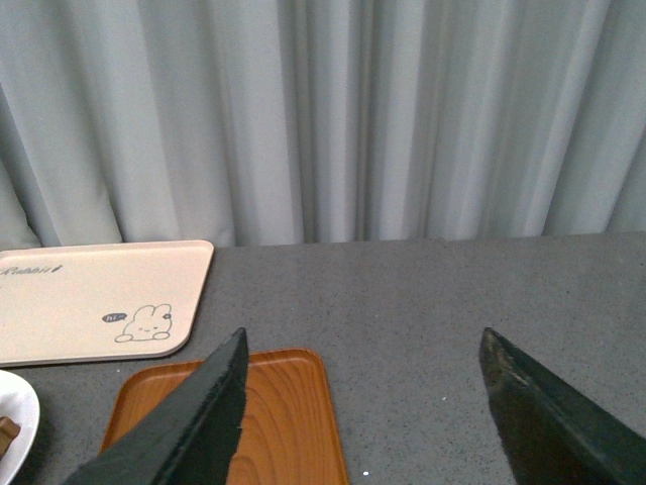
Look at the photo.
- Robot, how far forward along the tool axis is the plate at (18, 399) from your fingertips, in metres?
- 0.189 metres
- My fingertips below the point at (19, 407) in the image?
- No
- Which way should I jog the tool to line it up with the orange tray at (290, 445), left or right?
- Left
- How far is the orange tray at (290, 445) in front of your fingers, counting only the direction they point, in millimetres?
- 158 millimetres
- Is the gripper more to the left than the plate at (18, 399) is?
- No
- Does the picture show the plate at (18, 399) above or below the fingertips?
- Below
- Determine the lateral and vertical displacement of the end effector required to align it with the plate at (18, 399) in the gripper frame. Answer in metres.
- 0.311 metres to the left and 0.259 metres down
